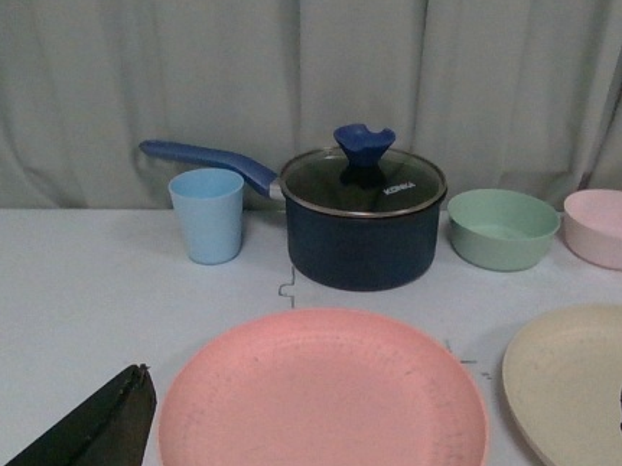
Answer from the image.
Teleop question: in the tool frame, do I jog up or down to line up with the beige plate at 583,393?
down
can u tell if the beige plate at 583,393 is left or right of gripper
right
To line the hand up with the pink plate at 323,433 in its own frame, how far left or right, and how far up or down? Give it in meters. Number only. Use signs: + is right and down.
-0.008, 0.254
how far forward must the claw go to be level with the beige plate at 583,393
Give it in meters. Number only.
0.251
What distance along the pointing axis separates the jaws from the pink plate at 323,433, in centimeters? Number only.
21.7
